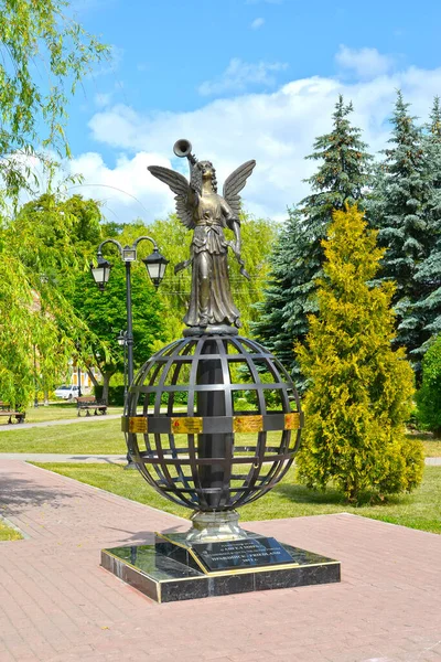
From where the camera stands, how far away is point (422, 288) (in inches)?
1078

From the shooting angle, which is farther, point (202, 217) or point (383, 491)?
point (383, 491)

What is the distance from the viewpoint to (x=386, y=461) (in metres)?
11.5

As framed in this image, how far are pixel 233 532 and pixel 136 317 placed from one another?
38.8m

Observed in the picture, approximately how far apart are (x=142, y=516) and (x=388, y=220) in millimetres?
18492

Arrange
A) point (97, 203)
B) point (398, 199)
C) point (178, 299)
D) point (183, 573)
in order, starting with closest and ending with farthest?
point (183, 573), point (97, 203), point (398, 199), point (178, 299)

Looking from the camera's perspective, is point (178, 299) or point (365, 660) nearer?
point (365, 660)

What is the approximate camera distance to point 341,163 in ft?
96.6

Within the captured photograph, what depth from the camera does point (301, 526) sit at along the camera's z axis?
10.5 metres

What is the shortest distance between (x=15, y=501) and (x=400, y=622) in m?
8.35

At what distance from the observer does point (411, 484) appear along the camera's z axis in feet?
39.3

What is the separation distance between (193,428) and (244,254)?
3567 centimetres

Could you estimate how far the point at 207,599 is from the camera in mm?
6957

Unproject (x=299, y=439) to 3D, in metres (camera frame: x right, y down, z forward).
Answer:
(0.77, 1.06, 7.89)

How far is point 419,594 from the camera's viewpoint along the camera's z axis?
7055mm

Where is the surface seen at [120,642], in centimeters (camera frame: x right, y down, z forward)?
(-71, 223, 578)

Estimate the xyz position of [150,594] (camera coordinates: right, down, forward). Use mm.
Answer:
(-607, 2282, 7008)

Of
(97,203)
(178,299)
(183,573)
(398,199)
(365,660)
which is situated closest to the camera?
(365,660)

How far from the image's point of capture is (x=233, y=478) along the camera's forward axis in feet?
27.1

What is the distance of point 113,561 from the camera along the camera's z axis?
26.1 ft

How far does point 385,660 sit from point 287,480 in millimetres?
10055

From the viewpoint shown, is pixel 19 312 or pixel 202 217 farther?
pixel 19 312

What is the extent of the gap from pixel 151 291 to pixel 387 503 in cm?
3549
